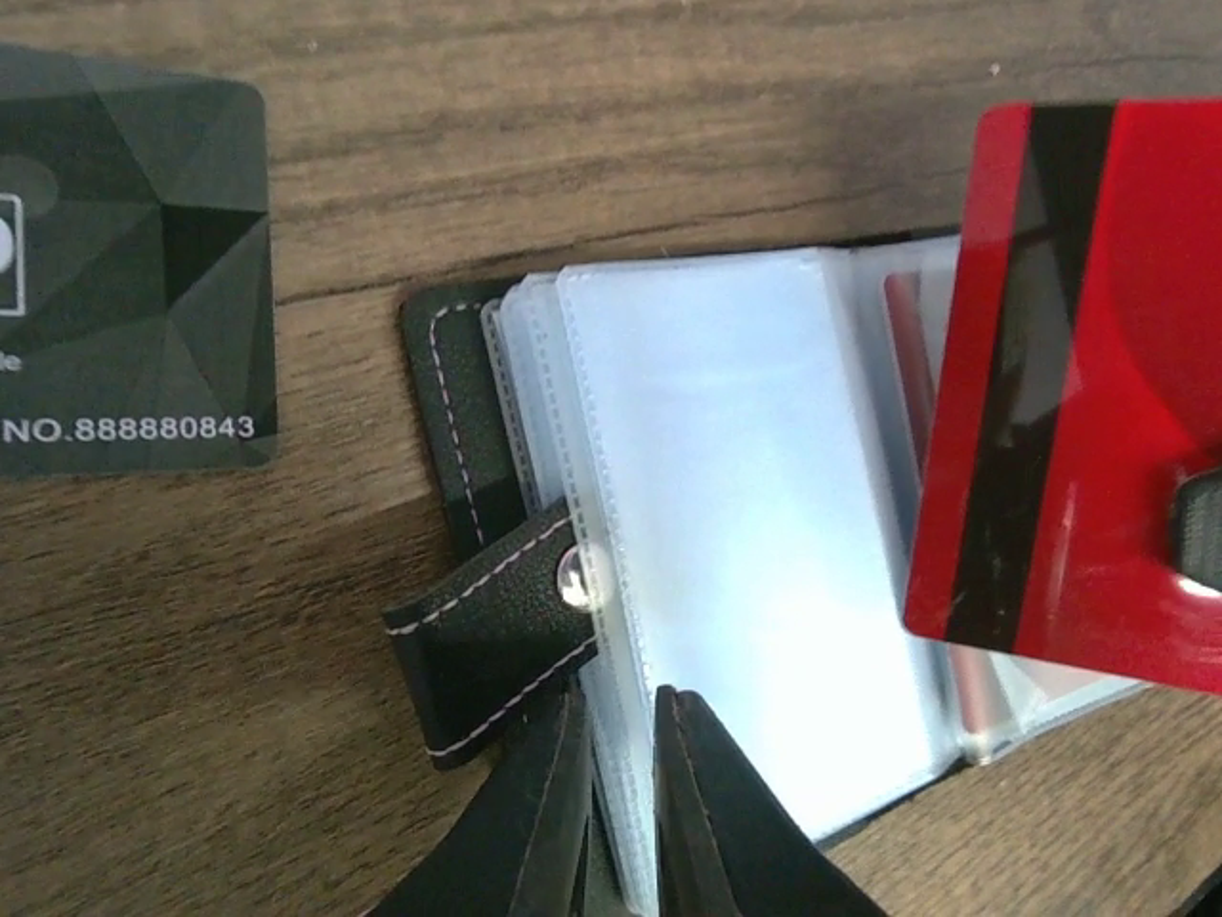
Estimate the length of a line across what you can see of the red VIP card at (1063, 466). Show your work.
Real size ≈ 8.5 cm
Opposite edges: (1063, 107), (1063, 661)
Size in the image = 661 − 107 = 554 px
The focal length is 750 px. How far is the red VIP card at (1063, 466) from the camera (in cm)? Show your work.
Depth = focal length × real size ÷ size in the image = 750 × 8.5 ÷ 554 = 11.5 cm
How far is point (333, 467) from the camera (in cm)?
10.4
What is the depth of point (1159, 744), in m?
0.175
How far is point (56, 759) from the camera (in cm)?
8.8
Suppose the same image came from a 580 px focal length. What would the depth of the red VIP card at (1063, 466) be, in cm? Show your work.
Depth = focal length × real size ÷ size in the image = 580 × 8.5 ÷ 554 = 8.9 cm
